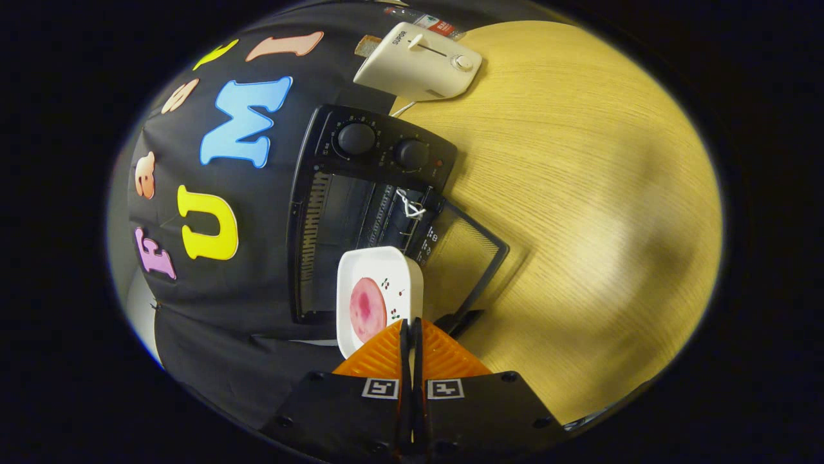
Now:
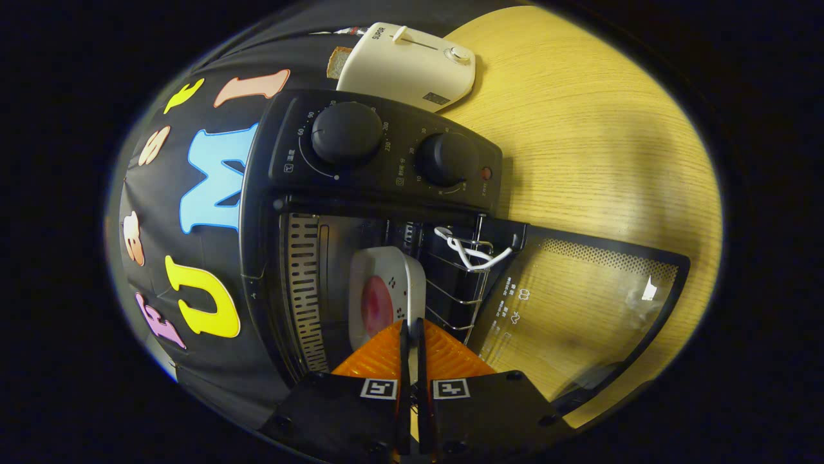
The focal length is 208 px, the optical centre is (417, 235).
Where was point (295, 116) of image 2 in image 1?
[330, 123]
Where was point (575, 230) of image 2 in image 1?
[481, 209]
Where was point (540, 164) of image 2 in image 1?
[479, 163]
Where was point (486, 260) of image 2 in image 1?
[415, 212]
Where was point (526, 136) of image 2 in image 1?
[480, 141]
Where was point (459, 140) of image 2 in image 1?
[418, 146]
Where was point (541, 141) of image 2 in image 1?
[487, 147]
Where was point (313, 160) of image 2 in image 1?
[338, 150]
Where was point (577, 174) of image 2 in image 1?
[496, 175]
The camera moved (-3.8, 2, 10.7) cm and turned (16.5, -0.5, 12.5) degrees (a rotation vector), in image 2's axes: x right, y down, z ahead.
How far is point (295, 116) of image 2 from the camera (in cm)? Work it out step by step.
Match in image 1: (330, 123)
Lens distortion: too large to triangulate
Estimated depth: about 7.7 cm
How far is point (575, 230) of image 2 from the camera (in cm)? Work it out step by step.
Match in image 1: (481, 209)
Lens distortion: too large to triangulate
Estimated depth: about 10.9 cm
